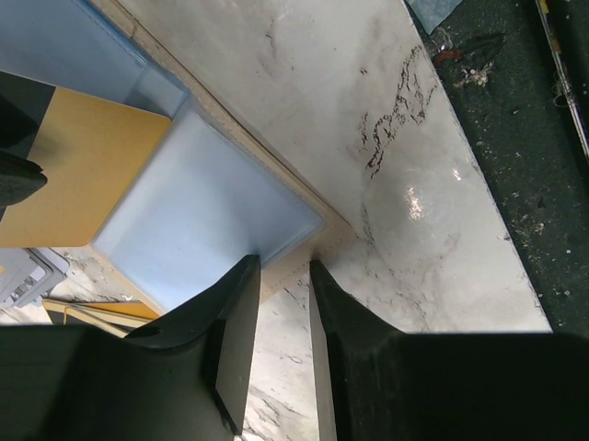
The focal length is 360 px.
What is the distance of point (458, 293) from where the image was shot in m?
0.145

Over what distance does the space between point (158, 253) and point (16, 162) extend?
0.076 metres

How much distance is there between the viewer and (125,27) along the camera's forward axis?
0.111 meters

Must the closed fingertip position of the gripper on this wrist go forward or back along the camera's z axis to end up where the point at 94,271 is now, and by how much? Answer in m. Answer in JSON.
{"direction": "forward", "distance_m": 0.032}

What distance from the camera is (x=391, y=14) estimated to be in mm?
98

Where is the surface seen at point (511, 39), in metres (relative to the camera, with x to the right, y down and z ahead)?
(0.067, -0.058, 0.111)

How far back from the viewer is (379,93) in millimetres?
110

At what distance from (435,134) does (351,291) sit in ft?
0.244

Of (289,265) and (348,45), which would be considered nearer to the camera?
(348,45)

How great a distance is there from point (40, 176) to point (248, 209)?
0.067 metres

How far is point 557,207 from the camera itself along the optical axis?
13.6cm

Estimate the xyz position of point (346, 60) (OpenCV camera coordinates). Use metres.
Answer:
(0.015, -0.049, 0.107)

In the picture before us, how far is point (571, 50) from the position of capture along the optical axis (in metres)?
0.104

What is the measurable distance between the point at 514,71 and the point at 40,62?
15.7 cm

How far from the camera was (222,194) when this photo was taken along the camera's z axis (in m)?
0.139

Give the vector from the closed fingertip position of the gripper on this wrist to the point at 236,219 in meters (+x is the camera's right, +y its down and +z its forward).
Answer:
(-0.018, -0.021, -0.005)

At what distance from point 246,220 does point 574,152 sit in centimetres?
12.1

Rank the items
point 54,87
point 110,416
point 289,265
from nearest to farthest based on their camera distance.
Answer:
point 110,416, point 54,87, point 289,265

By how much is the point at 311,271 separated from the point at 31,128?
0.094m

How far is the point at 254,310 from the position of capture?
0.134 metres

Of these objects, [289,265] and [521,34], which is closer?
[521,34]

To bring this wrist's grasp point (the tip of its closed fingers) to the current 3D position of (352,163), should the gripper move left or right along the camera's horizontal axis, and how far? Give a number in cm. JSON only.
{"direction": "right", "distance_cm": 2.5}

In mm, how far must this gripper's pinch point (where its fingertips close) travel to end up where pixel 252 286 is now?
24

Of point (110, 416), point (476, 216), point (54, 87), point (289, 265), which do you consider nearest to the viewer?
point (110, 416)

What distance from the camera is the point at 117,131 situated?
0.379ft

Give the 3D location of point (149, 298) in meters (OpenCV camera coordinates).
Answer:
(-0.075, 0.037, 0.183)
